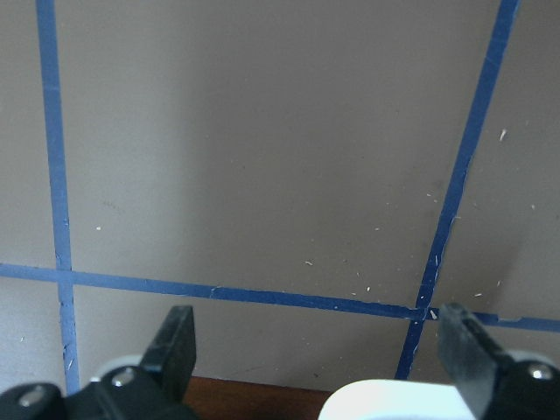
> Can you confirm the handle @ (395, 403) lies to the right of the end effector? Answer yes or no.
yes
